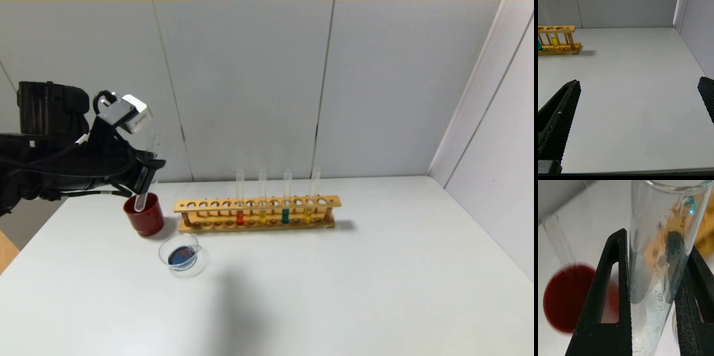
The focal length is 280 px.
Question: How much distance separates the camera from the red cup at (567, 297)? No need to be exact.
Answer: The red cup at (567, 297) appears at a camera distance of 37 centimetres.

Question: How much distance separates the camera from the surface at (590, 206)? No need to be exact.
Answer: The surface at (590, 206) appears at a camera distance of 45 centimetres.

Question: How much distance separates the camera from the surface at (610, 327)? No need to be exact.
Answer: The surface at (610, 327) appears at a camera distance of 8 centimetres.

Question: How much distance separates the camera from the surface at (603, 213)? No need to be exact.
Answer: The surface at (603, 213) appears at a camera distance of 44 centimetres.

